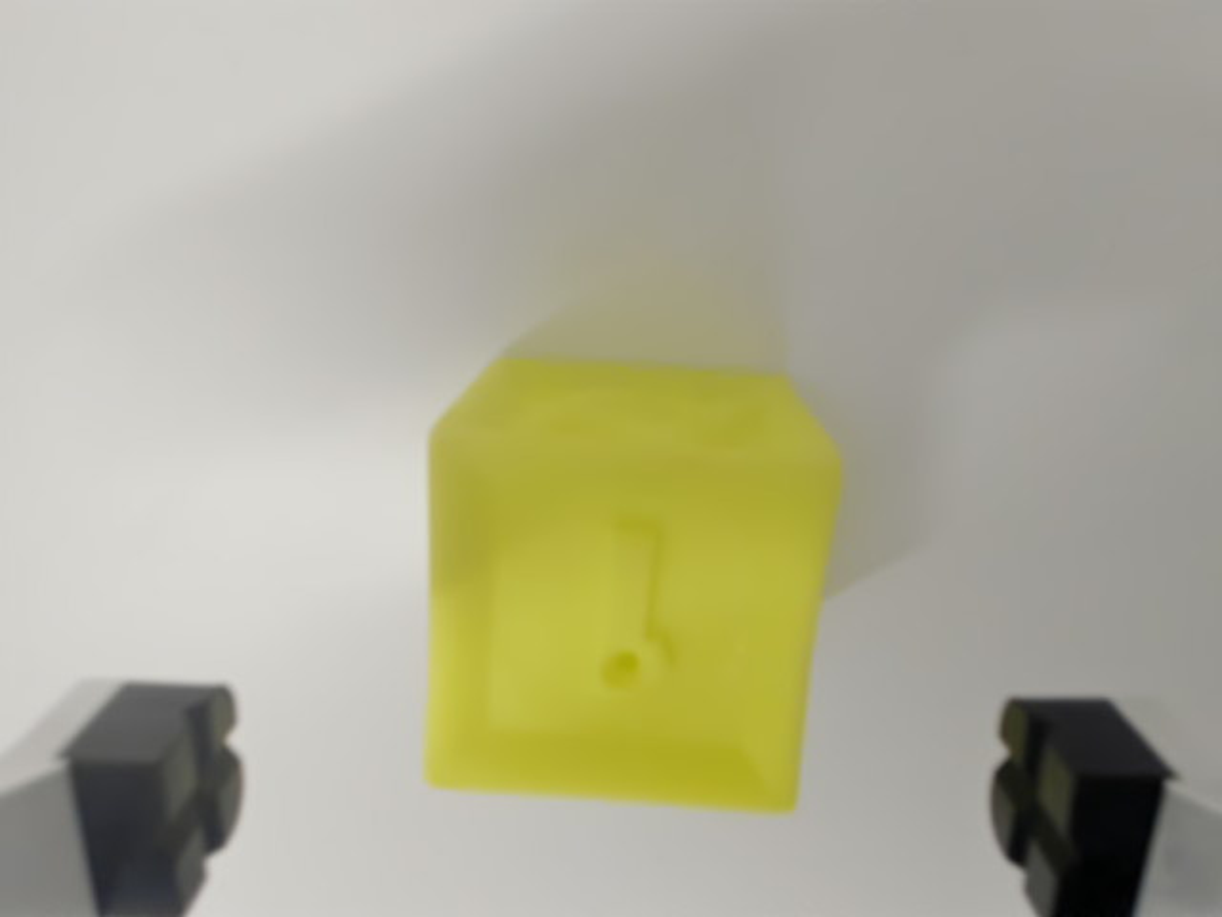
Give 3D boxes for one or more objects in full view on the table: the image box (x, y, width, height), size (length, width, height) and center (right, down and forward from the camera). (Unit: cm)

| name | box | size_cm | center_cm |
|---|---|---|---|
| yellow cube | [426, 359, 414, 451] | [5.5, 5.3, 5.2] | [0.2, 1.6, 15.7] |

